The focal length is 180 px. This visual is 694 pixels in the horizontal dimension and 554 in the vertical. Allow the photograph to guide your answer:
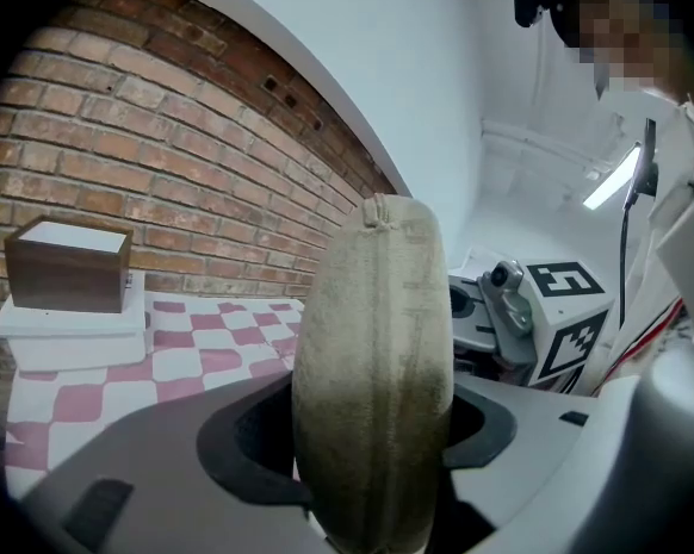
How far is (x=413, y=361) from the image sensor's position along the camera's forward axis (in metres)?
0.065

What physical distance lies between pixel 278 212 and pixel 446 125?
102.5cm

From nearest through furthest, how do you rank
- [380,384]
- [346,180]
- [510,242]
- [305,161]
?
[380,384], [305,161], [346,180], [510,242]

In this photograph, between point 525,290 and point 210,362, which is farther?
point 210,362

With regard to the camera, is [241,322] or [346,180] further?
[346,180]

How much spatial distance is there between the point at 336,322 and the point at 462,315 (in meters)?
0.099

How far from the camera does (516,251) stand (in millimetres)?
2242

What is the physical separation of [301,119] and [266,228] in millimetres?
353

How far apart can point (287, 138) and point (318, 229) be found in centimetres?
34.4

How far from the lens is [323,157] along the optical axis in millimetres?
564

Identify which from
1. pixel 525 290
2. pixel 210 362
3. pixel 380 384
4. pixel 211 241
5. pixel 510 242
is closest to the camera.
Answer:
pixel 380 384

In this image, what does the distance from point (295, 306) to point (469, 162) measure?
6.094ft

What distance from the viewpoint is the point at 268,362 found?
374 mm

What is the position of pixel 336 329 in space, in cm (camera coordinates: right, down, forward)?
(-0.4, 2.2, 7.4)

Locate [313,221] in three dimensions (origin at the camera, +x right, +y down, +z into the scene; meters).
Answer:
(-0.130, -0.213, 0.666)

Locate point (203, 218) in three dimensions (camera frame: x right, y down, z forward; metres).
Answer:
(-0.373, -0.152, 0.391)

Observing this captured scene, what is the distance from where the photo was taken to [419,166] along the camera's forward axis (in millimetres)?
755

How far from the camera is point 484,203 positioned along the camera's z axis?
2300 mm

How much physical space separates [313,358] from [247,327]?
0.470 meters

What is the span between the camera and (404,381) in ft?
0.204

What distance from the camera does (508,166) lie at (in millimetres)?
1470

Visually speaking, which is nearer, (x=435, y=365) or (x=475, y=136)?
(x=435, y=365)

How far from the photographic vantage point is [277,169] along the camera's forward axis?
0.476 m
